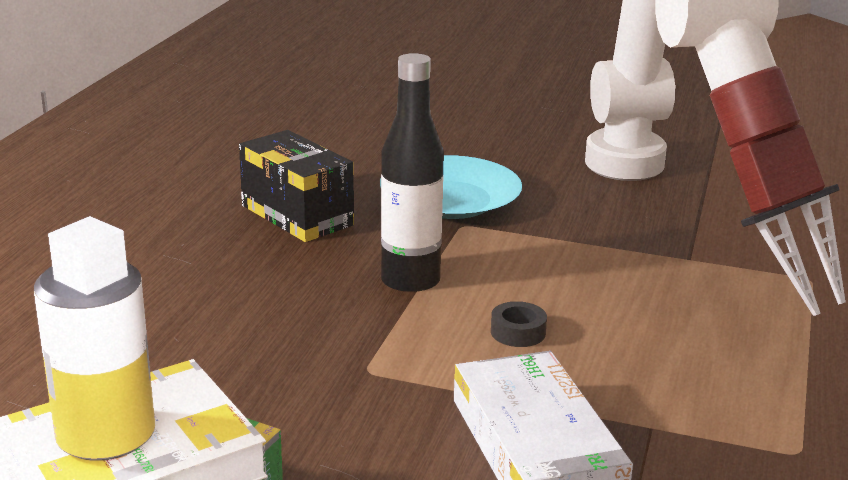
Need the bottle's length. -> At its longest, the bottle measures roughly 0.236 m.
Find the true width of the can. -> The breadth of the can is about 0.064 m.
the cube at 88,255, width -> Measured across, the cube at 88,255 comes to 0.044 m.
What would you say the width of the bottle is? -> Side to side, the width of the bottle is about 0.057 m.
